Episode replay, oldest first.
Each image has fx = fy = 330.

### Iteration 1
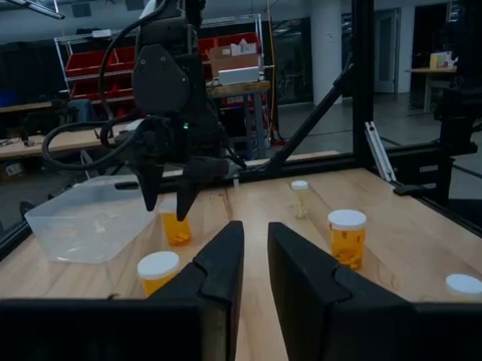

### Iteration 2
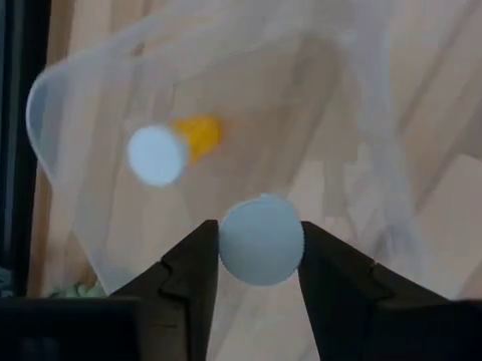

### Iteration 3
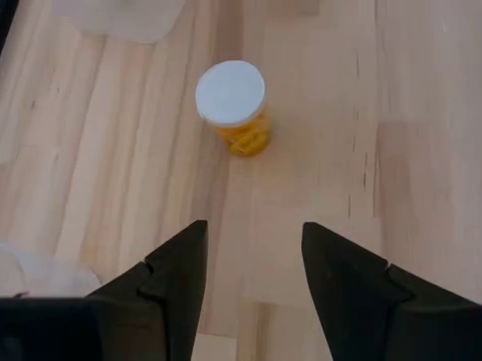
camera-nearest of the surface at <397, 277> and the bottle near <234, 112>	the surface at <397, 277>
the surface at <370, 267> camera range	73mm
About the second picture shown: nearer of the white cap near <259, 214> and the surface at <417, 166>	the white cap near <259, 214>
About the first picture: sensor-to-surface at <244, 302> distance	373mm
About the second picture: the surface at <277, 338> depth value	232mm
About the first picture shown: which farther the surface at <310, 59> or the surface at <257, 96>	the surface at <310, 59>
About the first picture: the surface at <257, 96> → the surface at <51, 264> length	2282mm
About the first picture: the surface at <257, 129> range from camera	2766mm
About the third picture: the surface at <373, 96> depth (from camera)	258mm
